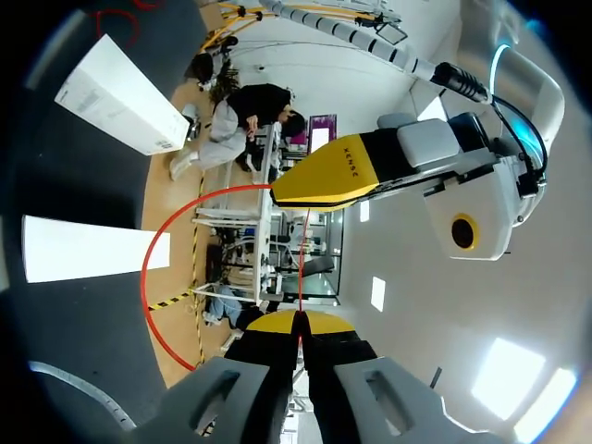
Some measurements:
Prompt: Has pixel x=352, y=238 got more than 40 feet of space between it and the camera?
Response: No.

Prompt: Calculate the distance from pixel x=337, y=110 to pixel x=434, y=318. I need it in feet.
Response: 11.8

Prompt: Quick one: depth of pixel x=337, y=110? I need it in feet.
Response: 10.2

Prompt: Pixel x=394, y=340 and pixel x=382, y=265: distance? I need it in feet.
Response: 4.8

